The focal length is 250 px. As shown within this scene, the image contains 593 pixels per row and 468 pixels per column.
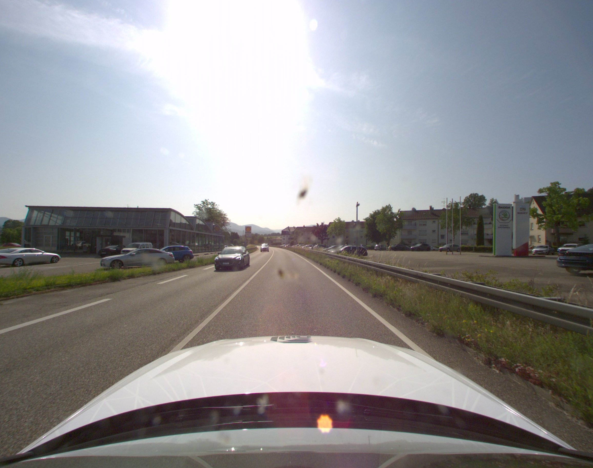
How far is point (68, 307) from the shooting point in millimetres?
6453

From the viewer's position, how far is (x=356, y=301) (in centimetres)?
660

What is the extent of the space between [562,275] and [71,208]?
5124 centimetres

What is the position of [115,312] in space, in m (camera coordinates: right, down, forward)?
(-4.44, 1.91, 5.85)

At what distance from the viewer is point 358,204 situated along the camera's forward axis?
25062mm

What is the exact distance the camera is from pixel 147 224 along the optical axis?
34686 mm

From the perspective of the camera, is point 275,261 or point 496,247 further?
point 496,247

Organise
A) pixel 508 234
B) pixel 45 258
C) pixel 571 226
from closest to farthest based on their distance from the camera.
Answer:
pixel 45 258 → pixel 508 234 → pixel 571 226

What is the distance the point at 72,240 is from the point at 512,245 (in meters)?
56.3

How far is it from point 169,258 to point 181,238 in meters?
22.3

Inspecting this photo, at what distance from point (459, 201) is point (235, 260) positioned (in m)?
53.2

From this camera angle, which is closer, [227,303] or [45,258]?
[227,303]

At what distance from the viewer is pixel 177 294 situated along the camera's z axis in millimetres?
7838

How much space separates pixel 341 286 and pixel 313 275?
3430 millimetres

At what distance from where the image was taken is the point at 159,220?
35.0m

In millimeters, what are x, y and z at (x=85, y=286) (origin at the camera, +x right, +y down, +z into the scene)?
(-8735, 2148, 9836)

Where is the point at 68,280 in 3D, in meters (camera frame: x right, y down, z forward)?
(-9.38, 1.87, 9.76)

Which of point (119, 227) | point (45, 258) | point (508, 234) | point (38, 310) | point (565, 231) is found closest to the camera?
point (38, 310)

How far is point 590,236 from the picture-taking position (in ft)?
159

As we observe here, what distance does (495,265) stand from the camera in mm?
17928

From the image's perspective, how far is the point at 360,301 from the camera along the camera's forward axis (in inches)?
257

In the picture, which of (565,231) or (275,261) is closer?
(275,261)

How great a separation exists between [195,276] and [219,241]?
50.2 m
